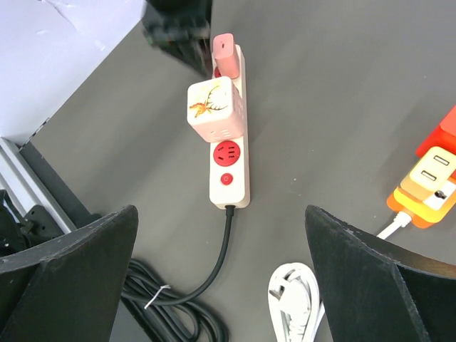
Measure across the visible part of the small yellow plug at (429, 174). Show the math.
Real span ≈ 5.1 cm
Edge pixels: (411, 196), (448, 152)
Apparent span = sqrt((448 - 411)^2 + (196 - 152)^2) = 57 px
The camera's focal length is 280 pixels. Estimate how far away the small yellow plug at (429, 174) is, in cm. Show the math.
Distance from the camera = focal length * real span / apparent span = 280 * 5.1 / 57 = 25.1 cm
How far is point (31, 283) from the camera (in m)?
0.068
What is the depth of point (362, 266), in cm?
8.8
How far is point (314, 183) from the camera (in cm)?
34.6
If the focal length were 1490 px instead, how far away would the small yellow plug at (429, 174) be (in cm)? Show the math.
Distance from the camera = focal length * real span / apparent span = 1490 * 5.1 / 57 = 133.3 cm
